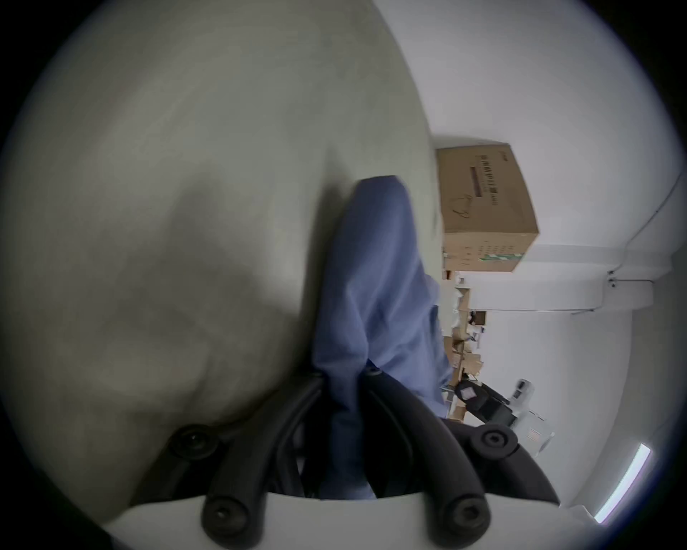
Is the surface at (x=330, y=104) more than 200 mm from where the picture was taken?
No.
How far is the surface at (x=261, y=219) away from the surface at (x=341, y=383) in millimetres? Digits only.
77
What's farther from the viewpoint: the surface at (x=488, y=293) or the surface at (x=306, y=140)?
surface at (x=488, y=293)
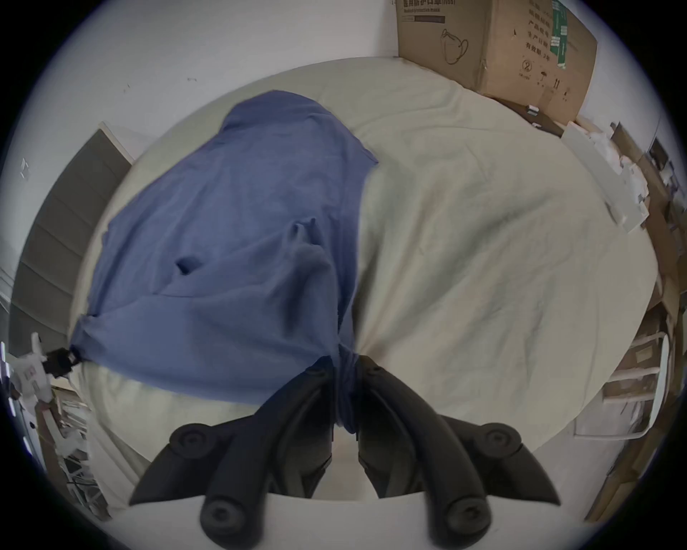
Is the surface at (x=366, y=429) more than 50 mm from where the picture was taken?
Yes.
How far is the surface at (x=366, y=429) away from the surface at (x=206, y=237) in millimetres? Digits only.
214
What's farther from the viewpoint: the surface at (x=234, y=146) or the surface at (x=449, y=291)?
surface at (x=234, y=146)
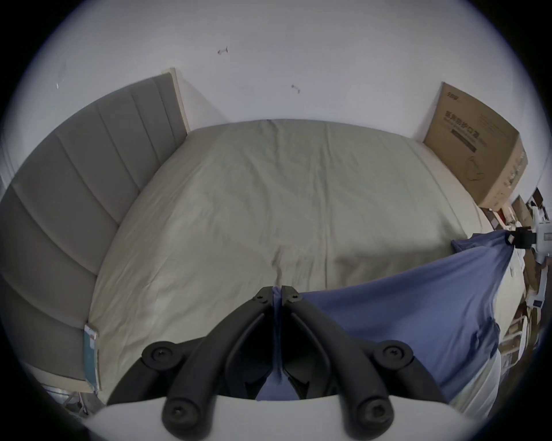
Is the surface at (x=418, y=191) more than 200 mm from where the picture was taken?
Yes.
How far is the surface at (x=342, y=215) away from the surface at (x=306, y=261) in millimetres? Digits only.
137
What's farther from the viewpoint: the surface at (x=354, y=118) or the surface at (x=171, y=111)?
surface at (x=354, y=118)
